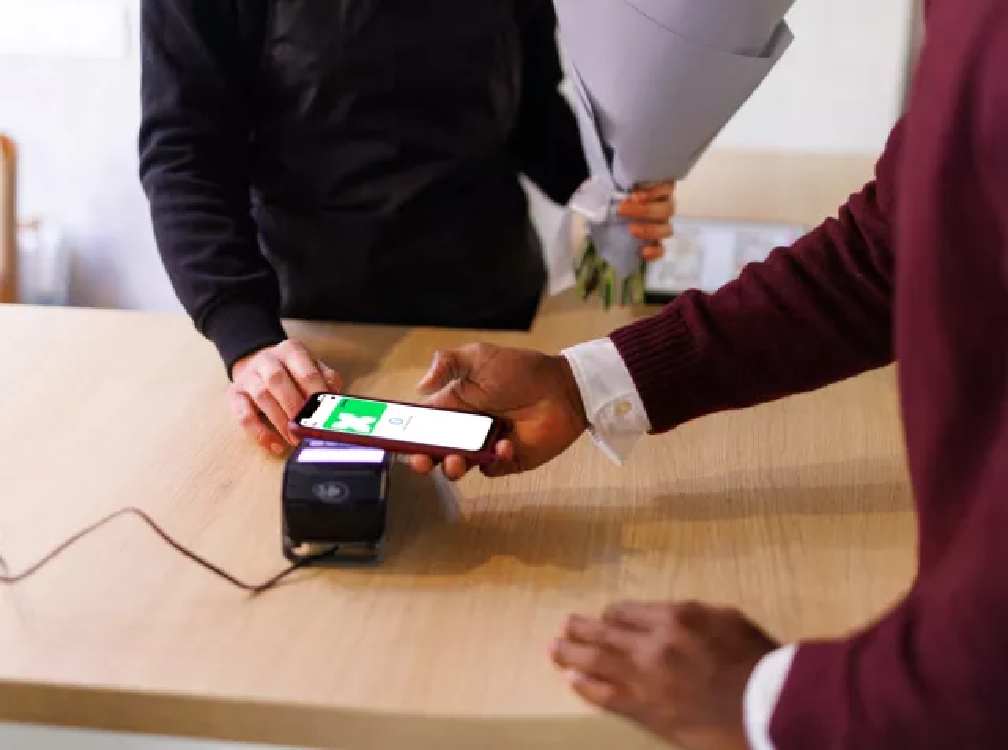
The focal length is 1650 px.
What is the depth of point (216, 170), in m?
1.392
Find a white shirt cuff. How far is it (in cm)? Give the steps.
Pixel: (608, 397)
Opposite edges: (588, 342), (629, 456)
Span in the image = sqrt((629 - 588)**2 + (456 - 342)**2) = 121 px
Real span ~ 8.5 cm
Depth = focal length * real span / span in the image = 1650 * 8.5 / 121 = 115.9 cm
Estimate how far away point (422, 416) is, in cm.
114.4
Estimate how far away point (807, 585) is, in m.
1.063
